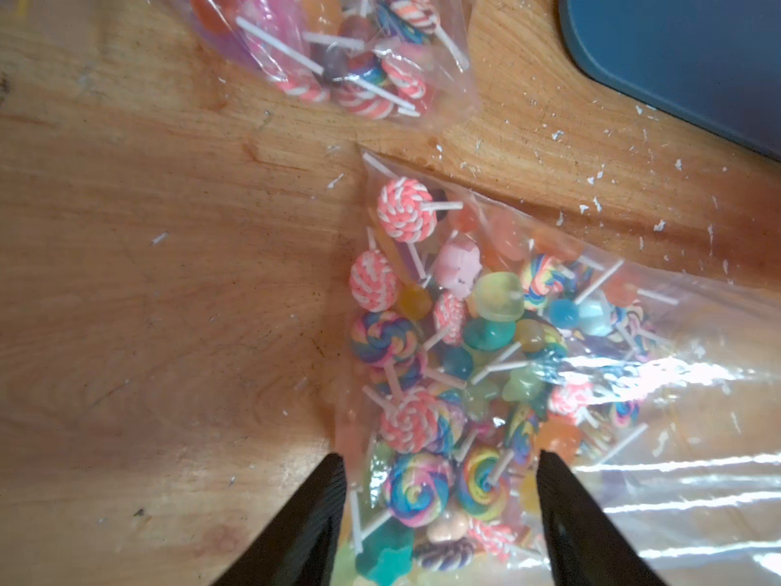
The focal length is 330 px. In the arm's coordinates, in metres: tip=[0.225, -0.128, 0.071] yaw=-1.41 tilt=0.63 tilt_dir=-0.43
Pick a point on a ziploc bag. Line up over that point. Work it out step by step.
Ziploc bag: pixel (378, 57)
Going straight down, the gripper lands at: (400, 420)
Gap right in the image ≈ -0.013 m
Gap up in the image ≈ 0.128 m
Image right, in the arm's axes = (cos(yaw), sin(yaw)) = (cos(-1.41), sin(-1.41)) = (0.160, -0.987)
Image up, in the arm's axes = (-sin(yaw), cos(yaw)) = (0.987, 0.160)
Move = gap right * image right + gap up * image up = -0.013 * (0.160, -0.987) + 0.128 * (0.987, 0.160) = (0.124, 0.033) m
Goal = tip + move = (0.225, -0.128) + (0.124, 0.033) = (0.349, -0.095) m
Distance to move = sqrt(0.124^2 + 0.033^2) = 0.128 m
Lined up already (within 0.02 m)? 0.128 >= 0.02, so no
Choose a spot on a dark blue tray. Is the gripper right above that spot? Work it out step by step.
Dark blue tray: pixel (775, 72)
Going straight down, the gripper lands at: (400, 420)
Gap right in the image ≈ 0.298 m
Gap up in the image ≈ 0.208 m
Image right, in the arm's axes = (cos(yaw), sin(yaw)) = (cos(-1.41), sin(-1.41)) = (0.160, -0.987)
Image up, in the arm's axes = (-sin(yaw), cos(yaw)) = (0.987, 0.160)
Move = gap right * image right + gap up * image up = 0.298 * (0.160, -0.987) + 0.208 * (0.987, 0.160) = (0.253, -0.261) m
Goal = tip + move = (0.225, -0.128) + (0.253, -0.261) = (0.478, -0.389) m
Distance to move = sqrt(0.253^2 + (-0.261)^2) = 0.363 m
Lined up (within 0.02 m)? 0.363 >= 0.02, so no
